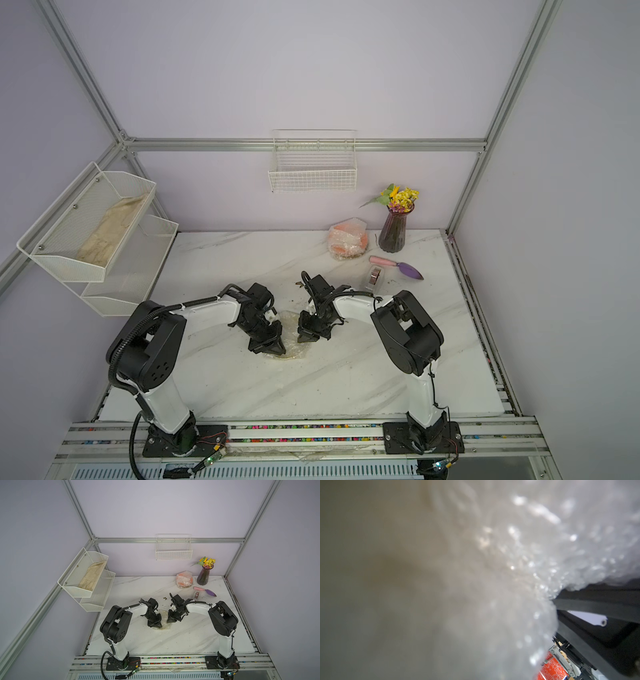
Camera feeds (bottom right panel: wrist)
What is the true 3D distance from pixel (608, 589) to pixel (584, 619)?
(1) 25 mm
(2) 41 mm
(1) 25 mm
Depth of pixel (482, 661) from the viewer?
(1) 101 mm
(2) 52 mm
(2) 52 mm
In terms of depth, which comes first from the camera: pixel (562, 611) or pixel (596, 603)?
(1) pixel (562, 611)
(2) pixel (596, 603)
(2) pixel (596, 603)
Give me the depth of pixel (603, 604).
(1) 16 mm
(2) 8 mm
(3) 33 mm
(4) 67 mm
(4) 67 mm
